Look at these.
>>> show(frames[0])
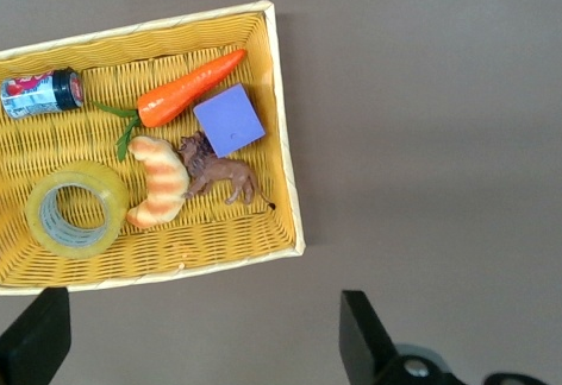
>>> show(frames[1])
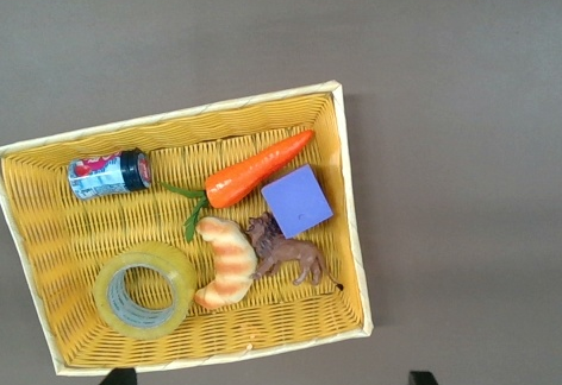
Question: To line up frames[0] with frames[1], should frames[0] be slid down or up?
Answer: down

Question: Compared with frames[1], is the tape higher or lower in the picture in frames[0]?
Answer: higher

